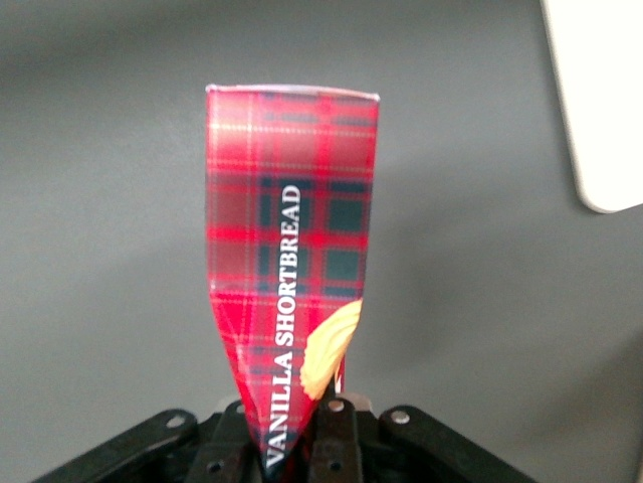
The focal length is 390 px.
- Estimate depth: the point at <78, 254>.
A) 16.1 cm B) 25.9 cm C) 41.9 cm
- C) 41.9 cm
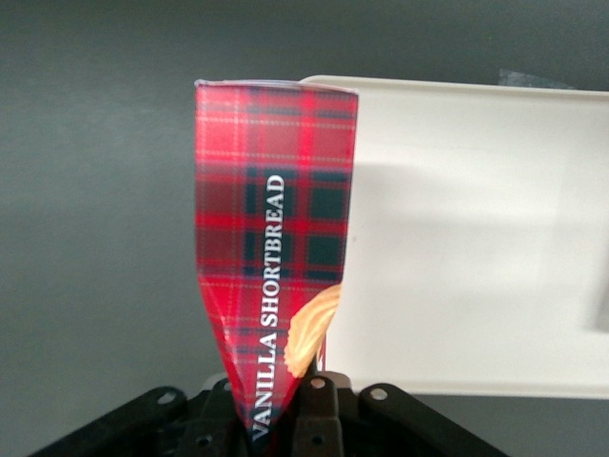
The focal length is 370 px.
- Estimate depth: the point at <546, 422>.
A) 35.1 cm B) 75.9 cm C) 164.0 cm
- A) 35.1 cm
